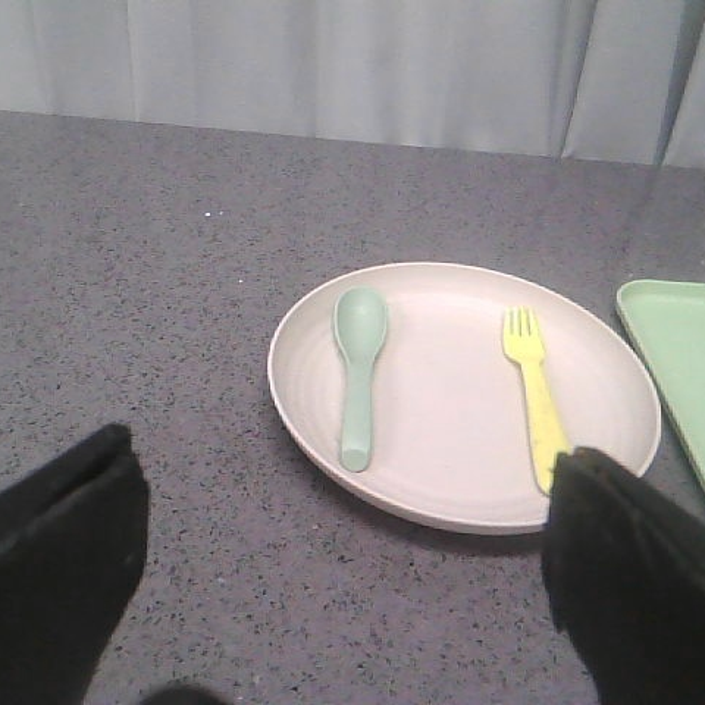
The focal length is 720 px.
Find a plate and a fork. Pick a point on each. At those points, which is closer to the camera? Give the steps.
Plate: pixel (448, 469), depth ≈ 39.4 cm
Fork: pixel (525, 345), depth ≈ 47.4 cm
Depths: 39.4 < 47.4
Answer: plate
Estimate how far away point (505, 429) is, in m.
0.424
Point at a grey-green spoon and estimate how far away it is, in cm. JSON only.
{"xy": [360, 312], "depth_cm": 47.3}
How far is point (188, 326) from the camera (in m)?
0.480
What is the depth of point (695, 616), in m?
0.075
